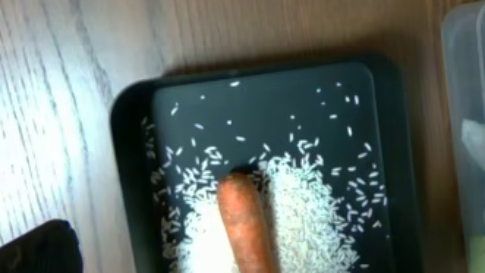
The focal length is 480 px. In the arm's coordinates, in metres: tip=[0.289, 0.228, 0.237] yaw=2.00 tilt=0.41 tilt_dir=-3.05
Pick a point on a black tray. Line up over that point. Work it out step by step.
Black tray: at (252, 97)
Going straight down, the gripper lands at: (245, 97)
Offset right in the image ~ 0.006 m
Offset up in the image ~ 0.001 m
Image right, in the arm's axes = (cos(yaw), sin(yaw)) = (cos(2.00), sin(2.00)) = (-0.416, 0.909)
Image up, in the arm's axes = (-sin(yaw), cos(yaw)) = (-0.909, -0.416)
Move = offset right * image right + offset up * image up = 0.006 * (-0.416, 0.909) + 0.001 * (-0.909, -0.416) = (-0.003, 0.005) m
New position = tip + move = (0.289, 0.228) + (-0.003, 0.005) = (0.286, 0.233) m
Length of the move = sqrt((-0.003)**2 + 0.005**2) = 0.006 m
Already lined up (within 0.02 m)? 0.006 < 0.02, so yes
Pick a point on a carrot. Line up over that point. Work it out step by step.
Carrot: at (242, 215)
Going straight down, the gripper lands at: (245, 97)
Offset right in the image ~ -0.002 m
Offset up in the image ~ -0.076 m
Image right, in the arm's axes = (cos(yaw), sin(yaw)) = (cos(2.00), sin(2.00)) = (-0.416, 0.909)
Image up, in the arm's axes = (-sin(yaw), cos(yaw)) = (-0.909, -0.416)
Move = offset right * image right + offset up * image up = -0.002 * (-0.416, 0.909) + (-0.076) * (-0.909, -0.416) = (0.070, 0.030) m
New position = tip + move = (0.289, 0.228) + (0.070, 0.030) = (0.359, 0.258) m
Length of the move = sqrt(0.070**2 + 0.030**2) = 0.076 m
Already lined up (within 0.02 m)? 0.076 >= 0.02, so no
